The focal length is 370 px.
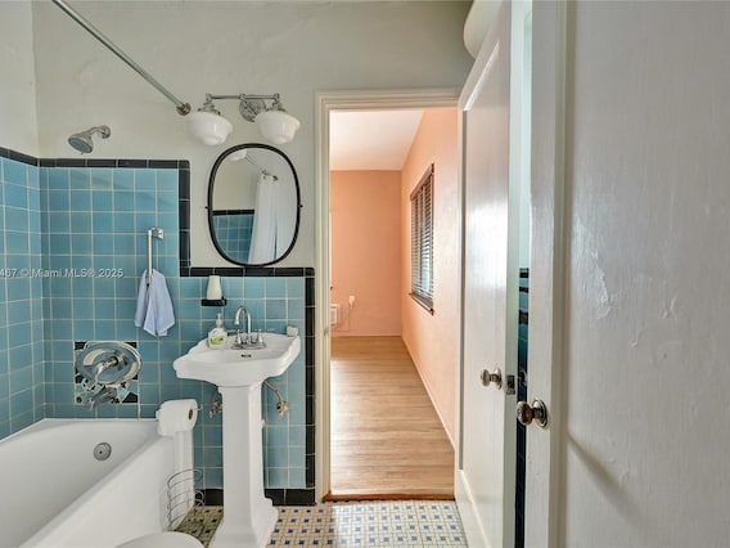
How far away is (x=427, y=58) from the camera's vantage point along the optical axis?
190 cm

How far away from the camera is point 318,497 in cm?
197

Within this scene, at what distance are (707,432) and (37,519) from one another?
7.69ft

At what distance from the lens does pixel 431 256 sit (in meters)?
3.68

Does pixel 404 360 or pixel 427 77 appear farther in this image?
pixel 404 360

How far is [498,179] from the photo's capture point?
3.75 feet

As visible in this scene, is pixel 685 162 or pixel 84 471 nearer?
pixel 685 162

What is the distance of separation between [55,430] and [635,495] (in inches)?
91.8

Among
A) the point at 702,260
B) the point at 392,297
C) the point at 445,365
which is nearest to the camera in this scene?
the point at 702,260

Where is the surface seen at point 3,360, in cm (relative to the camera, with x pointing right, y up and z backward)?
(-171, -41, -178)

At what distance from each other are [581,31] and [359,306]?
5.34 m

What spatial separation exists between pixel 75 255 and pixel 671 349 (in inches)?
96.6

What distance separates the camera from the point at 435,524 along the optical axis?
71.7 inches

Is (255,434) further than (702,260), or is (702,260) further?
(255,434)

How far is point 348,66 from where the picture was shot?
1.92 meters

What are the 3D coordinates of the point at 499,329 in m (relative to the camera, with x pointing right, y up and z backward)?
(0.41, -0.17, -1.13)

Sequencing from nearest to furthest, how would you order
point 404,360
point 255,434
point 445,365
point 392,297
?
point 255,434 < point 445,365 < point 404,360 < point 392,297

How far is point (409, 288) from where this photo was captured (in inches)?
204

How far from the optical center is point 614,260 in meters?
0.55

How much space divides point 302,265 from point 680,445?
1.70 m

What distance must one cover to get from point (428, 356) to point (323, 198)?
217 centimetres

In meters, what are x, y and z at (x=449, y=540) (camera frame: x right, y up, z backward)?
(0.39, -1.24, -1.72)

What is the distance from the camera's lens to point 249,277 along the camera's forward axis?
1970 millimetres
